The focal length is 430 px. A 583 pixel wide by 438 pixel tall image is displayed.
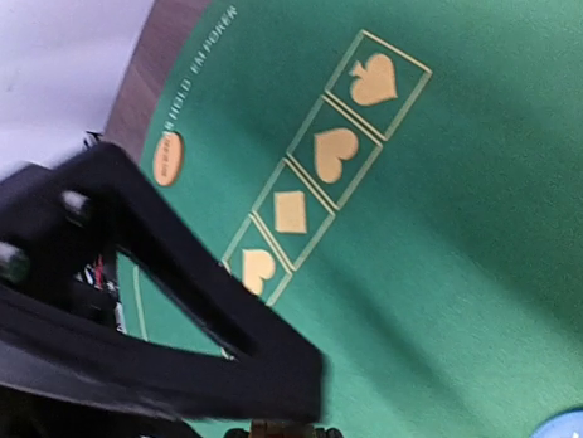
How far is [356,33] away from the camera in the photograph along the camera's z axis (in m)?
0.230

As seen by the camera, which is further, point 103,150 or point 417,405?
point 417,405

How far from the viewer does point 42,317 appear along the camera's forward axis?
0.207 ft

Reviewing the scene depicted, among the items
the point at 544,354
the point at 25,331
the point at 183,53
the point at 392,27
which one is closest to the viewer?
the point at 25,331

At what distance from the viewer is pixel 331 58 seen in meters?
0.242

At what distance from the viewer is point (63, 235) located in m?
0.083

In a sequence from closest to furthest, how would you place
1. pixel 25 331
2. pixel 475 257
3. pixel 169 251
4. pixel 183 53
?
pixel 25 331 < pixel 169 251 < pixel 475 257 < pixel 183 53

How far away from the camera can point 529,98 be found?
156 millimetres

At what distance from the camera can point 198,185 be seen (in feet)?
1.093

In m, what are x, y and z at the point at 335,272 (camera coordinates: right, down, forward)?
(0.023, 0.028, 0.223)

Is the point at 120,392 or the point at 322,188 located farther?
the point at 322,188

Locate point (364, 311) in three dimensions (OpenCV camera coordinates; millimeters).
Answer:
(36, 46, 207)

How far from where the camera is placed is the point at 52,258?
80mm

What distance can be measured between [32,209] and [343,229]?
0.166 metres

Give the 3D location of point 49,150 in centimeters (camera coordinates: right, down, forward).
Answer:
(-38.2, -10.9, 59.8)

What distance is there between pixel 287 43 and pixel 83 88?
1.404 feet

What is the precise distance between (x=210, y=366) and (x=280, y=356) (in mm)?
14

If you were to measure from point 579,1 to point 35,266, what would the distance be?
21.2 centimetres

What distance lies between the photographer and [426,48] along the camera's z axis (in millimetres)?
195

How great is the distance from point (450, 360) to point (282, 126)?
17.1 centimetres

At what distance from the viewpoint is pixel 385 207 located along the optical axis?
0.205 metres

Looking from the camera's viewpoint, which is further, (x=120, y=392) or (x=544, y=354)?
(x=544, y=354)

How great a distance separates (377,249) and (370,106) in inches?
2.95
